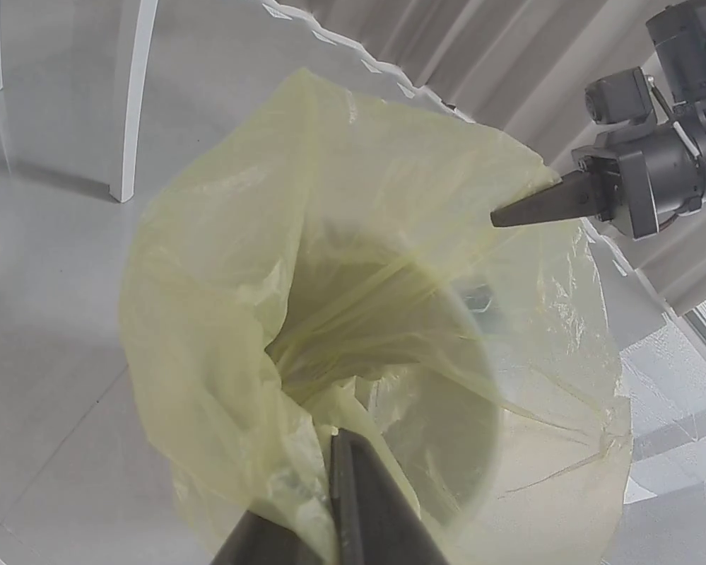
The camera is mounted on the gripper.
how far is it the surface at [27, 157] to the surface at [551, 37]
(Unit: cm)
146.8 centimetres.
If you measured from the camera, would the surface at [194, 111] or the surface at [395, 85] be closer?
The surface at [194, 111].
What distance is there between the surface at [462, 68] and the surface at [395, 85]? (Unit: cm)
25.5 centimetres.
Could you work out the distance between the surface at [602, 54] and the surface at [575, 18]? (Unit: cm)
15.8 centimetres.
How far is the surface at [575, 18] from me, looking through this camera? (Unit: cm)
92.0 centimetres.
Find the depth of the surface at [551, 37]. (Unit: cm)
100.3 centimetres.
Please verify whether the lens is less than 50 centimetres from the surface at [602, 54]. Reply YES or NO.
NO.
